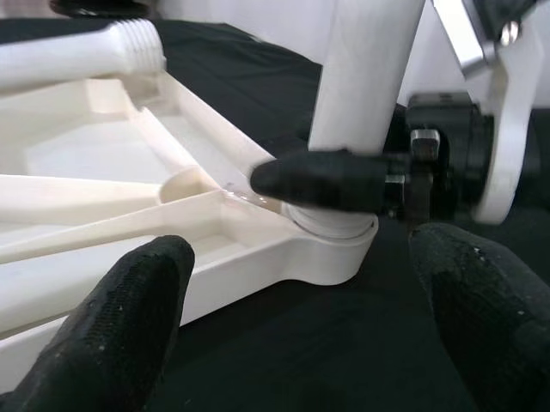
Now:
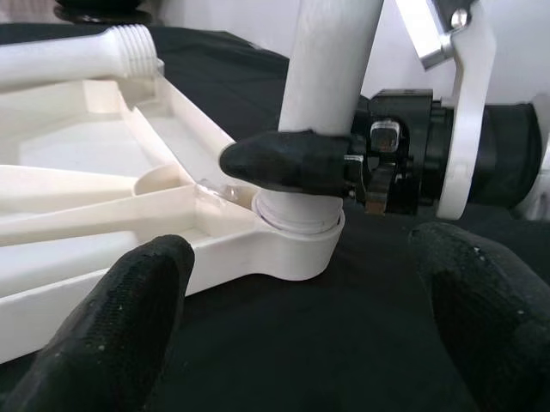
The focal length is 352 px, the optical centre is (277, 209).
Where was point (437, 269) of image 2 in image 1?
on the gripper
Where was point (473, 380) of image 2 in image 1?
on the gripper
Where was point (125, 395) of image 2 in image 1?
on the gripper
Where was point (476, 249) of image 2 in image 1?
on the gripper
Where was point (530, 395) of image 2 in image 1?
on the gripper
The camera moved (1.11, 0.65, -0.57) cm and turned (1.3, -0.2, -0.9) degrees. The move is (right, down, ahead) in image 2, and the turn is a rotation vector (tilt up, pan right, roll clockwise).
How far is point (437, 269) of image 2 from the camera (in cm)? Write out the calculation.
Match in image 1: it moves with the camera, so can't triangulate
Depth by eye ≈ 8.3 cm
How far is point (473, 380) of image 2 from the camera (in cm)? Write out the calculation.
Match in image 1: it moves with the camera, so can't triangulate
Depth by eye ≈ 7.0 cm
